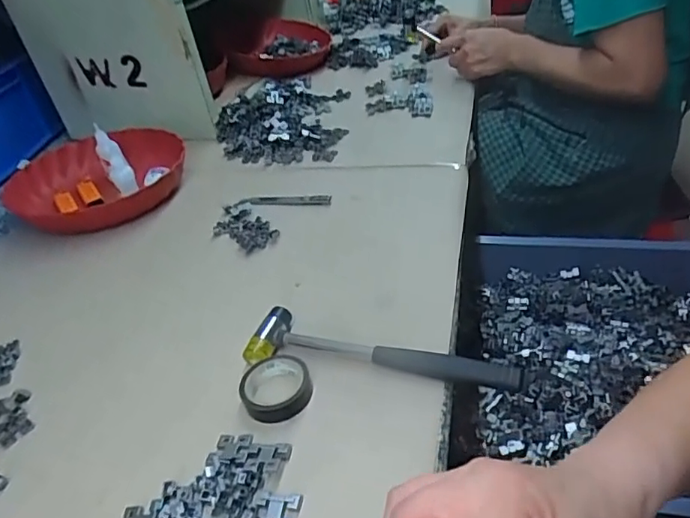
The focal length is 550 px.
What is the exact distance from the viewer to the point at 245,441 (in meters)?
0.453

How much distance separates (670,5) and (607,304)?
44.4 cm

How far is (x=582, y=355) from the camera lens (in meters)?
0.676

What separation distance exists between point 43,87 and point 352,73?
57.6 cm

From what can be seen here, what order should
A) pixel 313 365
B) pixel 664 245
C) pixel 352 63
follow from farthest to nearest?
pixel 352 63 → pixel 664 245 → pixel 313 365

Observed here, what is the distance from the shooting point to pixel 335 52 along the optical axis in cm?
127.3

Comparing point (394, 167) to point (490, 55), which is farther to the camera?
point (490, 55)

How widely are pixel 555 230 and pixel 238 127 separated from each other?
2.004 feet

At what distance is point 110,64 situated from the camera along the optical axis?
37.95 inches

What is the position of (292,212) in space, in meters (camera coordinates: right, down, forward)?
(-0.068, -0.061, 0.722)

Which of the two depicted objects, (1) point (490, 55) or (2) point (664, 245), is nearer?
(2) point (664, 245)

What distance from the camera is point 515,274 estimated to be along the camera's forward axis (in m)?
0.850

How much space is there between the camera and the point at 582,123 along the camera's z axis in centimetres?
89.1

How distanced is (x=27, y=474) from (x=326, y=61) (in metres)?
1.028

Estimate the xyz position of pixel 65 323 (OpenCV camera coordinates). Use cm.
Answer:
(-30.3, 7.0, 62.7)

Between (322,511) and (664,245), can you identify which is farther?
(664,245)

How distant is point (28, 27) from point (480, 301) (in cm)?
87.2

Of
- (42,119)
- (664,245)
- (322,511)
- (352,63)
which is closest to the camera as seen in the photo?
(322,511)

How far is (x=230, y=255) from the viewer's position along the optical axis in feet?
2.264

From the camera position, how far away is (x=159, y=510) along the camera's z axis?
41.4cm

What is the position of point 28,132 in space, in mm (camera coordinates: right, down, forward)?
(-562, -226, 1032)

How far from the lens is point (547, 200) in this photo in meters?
0.939

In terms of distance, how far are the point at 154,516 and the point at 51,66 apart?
86.4 cm
